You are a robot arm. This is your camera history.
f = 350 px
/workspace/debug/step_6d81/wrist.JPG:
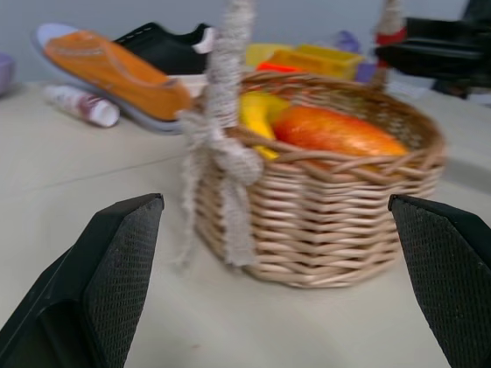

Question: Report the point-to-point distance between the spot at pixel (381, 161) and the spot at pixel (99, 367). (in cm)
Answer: In the real scene, the spot at pixel (381, 161) and the spot at pixel (99, 367) are separated by 17.6 centimetres, point to point.

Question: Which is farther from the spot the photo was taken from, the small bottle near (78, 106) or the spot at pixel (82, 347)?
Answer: From the camera's viewpoint, the farther of the small bottle near (78, 106) and the spot at pixel (82, 347) is the small bottle near (78, 106).

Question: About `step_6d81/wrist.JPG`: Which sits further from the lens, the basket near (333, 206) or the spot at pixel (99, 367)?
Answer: Checking the spot at pixel (99, 367) against the basket near (333, 206), the farther from the camera turns out to be the basket near (333, 206).

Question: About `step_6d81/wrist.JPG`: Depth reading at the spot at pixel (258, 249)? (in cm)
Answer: The z-distance from the camera to the spot at pixel (258, 249) is 22.5 centimetres.

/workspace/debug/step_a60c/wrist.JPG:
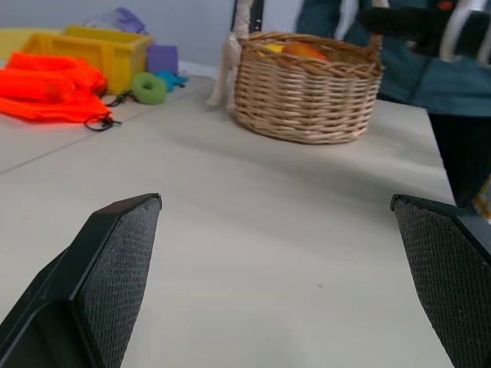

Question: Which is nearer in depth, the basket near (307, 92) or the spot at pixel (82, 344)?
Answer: Weighing the basket near (307, 92) against the spot at pixel (82, 344) for camera distance, the nearer is the spot at pixel (82, 344).

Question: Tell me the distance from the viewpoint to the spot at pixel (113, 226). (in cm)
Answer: Relative to the camera, the spot at pixel (113, 226) sits at a depth of 7.2 centimetres.

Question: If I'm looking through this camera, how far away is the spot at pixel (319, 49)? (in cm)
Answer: The camera is separated from the spot at pixel (319, 49) by 53.8 centimetres.

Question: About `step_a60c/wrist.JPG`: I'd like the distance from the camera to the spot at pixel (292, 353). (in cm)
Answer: The spot at pixel (292, 353) appears at a camera distance of 17.2 centimetres.

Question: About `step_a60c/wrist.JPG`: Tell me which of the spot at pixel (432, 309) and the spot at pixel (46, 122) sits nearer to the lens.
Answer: Comparing how far the spot at pixel (432, 309) and the spot at pixel (46, 122) are from the camera, the nearer is the spot at pixel (432, 309).

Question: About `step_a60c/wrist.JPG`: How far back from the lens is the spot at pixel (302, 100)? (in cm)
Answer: The distance between the camera and the spot at pixel (302, 100) comes out to 40.8 centimetres.

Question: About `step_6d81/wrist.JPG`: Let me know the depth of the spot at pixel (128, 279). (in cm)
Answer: The spot at pixel (128, 279) sits 7.6 centimetres from the camera.

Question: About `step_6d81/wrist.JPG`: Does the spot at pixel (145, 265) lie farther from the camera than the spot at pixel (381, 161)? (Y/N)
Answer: N

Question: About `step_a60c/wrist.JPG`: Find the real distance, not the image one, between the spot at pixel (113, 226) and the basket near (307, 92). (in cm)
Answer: Measured in 3D, the distance from the spot at pixel (113, 226) to the basket near (307, 92) is 36.5 centimetres.

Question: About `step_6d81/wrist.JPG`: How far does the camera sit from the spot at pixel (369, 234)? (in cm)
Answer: The camera depth at the spot at pixel (369, 234) is 22.0 centimetres.

